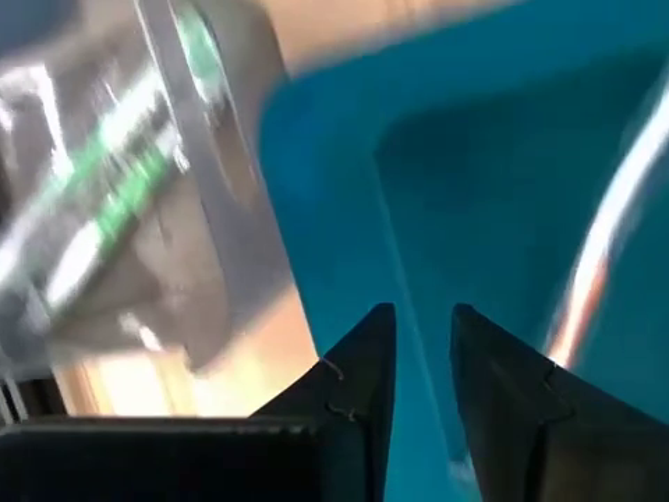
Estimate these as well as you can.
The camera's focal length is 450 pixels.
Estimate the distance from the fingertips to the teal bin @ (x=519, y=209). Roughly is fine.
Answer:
76 mm
